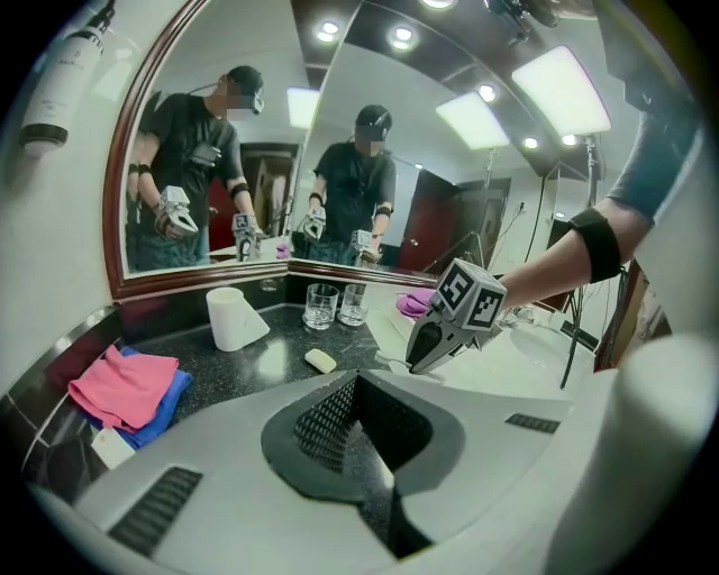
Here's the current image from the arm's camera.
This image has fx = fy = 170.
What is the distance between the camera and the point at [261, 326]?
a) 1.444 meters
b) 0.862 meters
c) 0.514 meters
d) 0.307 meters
d
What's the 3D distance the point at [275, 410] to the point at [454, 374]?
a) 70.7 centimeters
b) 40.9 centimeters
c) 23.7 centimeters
b
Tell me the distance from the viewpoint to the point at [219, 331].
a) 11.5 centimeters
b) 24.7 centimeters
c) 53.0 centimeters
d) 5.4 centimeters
b
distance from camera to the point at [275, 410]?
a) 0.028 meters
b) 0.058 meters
b
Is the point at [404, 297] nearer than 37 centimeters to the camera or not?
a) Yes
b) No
b
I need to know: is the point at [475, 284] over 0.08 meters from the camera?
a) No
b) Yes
b
